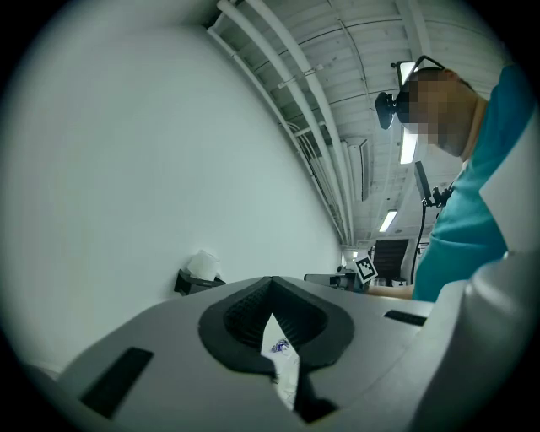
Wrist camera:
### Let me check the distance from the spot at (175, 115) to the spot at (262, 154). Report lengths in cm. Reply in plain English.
It's about 59.5 cm.

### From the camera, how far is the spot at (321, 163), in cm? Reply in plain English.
142.3 cm, roughly.

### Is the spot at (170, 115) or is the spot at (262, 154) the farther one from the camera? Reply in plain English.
The spot at (262, 154), I'd say.

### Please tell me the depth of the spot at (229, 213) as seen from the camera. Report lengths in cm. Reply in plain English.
Approximately 63.4 cm.

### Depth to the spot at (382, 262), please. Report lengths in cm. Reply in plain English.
351.9 cm, roughly.

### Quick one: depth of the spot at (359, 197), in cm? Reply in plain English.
Close to 189.5 cm.

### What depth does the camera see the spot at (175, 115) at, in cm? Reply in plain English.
Somewhere near 37.8 cm.

